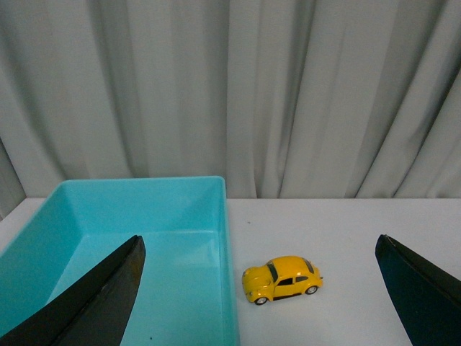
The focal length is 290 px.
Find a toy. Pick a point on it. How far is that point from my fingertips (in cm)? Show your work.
Where the fingertips would meet: at (255, 237), depth ~ 10.2 cm
Toy: at (282, 279), depth ~ 36.0 cm
Forward = object depth - fingertip depth = 36.0 - 10.2 = 25.8 cm
Right of the fingertips ~ 5.6 cm
Down from the fingertips ~ 10.7 cm
Distance = sqrt(forward**2 + right**2 + down**2) = sqrt(25.8**2 + 5.6**2 + 10.7**2) = 28.5 cm
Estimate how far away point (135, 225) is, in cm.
46.7
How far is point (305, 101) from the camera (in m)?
0.45
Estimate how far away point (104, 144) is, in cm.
48.4
